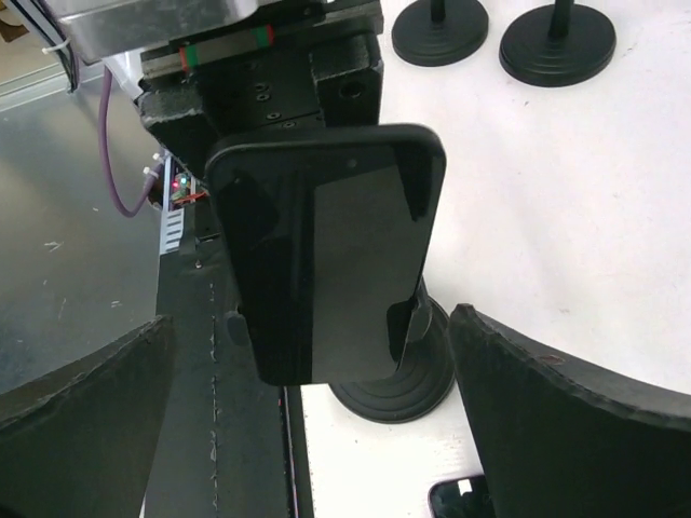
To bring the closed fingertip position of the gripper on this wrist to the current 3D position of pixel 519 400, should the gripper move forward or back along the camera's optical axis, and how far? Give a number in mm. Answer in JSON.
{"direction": "back", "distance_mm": 38}

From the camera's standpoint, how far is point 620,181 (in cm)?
43.6

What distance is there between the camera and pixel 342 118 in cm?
16.0

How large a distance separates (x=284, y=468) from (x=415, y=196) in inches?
11.63

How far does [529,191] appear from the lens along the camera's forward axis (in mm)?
449

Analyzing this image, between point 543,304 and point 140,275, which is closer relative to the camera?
point 543,304

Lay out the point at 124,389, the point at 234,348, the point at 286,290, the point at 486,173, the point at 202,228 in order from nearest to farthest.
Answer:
1. the point at 124,389
2. the point at 286,290
3. the point at 234,348
4. the point at 486,173
5. the point at 202,228

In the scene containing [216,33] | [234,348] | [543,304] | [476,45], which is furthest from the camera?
[476,45]

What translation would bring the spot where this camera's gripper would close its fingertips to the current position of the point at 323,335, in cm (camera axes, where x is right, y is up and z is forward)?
(0.1, -1.4, 5.1)

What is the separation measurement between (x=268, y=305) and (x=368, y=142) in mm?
78

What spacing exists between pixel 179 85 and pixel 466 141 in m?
0.39

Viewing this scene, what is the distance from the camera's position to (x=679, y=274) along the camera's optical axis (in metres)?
0.39

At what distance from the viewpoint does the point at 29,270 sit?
21.44 inches

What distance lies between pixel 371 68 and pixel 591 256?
33.6cm

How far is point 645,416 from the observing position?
7.6 cm

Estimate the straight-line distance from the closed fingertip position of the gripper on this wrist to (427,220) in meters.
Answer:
0.05

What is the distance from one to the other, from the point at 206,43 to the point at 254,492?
1.111 ft

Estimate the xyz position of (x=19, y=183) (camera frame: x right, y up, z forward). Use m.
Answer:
(-0.459, 0.106, 0.626)

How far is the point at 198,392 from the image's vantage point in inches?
16.31

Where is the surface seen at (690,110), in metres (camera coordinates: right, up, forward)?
(0.324, 0.140, 0.457)

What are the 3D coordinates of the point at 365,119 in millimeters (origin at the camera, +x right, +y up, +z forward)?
(7, 48, 163)

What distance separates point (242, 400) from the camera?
40.3 cm

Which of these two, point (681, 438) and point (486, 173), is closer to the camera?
point (681, 438)

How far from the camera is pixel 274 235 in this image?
6.31 inches

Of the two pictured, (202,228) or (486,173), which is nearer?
(486,173)

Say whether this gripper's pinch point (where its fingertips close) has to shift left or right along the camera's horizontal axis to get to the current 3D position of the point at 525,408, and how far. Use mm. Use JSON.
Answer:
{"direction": "right", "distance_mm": 52}

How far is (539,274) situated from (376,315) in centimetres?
26.2
